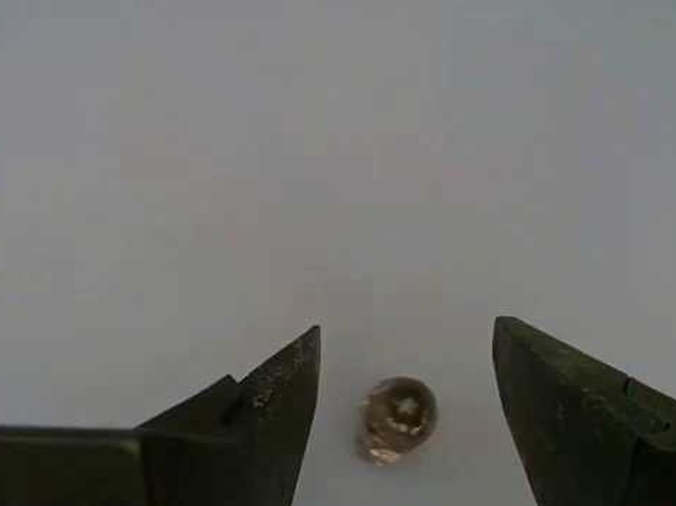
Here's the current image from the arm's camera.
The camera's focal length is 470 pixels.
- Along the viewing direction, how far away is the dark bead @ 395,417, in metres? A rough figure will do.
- 0.13 metres
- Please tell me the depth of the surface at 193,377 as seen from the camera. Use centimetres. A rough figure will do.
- 14 centimetres
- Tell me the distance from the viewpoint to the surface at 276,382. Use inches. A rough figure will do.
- 3 inches
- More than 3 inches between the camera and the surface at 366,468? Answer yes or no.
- Yes
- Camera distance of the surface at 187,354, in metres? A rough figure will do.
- 0.14 metres
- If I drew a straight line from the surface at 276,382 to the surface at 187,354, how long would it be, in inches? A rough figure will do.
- 3 inches
